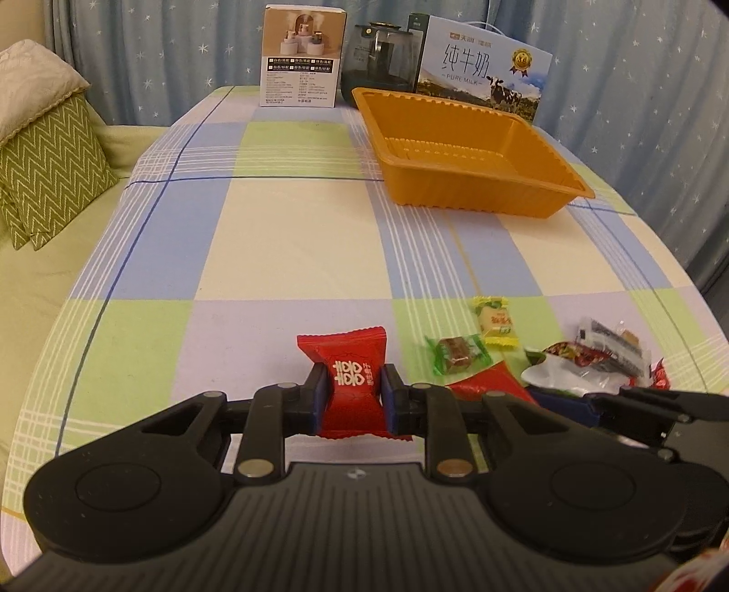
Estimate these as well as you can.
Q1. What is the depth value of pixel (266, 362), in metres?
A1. The camera is 0.204m from pixel (266, 362).

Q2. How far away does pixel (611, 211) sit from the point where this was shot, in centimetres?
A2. I'd say 44.2cm.

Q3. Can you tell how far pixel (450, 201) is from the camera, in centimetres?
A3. Pixel (450, 201) sits about 33.7cm away.

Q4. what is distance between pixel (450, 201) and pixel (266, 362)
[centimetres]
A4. Best guess: 24.5cm.

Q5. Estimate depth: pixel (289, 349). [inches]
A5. It's 8.4in away.

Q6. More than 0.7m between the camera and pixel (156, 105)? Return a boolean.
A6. True

